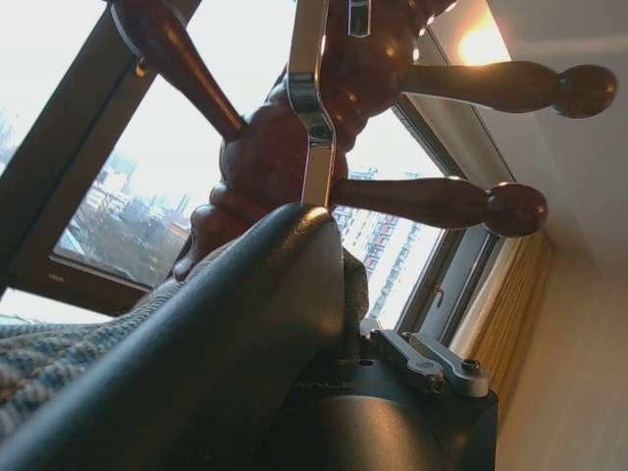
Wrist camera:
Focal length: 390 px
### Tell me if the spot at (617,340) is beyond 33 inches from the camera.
yes

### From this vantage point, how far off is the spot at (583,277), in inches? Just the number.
90.6

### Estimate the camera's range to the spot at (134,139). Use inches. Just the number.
47.1

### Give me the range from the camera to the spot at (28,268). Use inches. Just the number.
42.2

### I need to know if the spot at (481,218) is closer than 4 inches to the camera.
no

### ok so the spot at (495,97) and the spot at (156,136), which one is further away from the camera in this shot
spot at (156,136)

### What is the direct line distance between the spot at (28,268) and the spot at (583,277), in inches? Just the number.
108.2

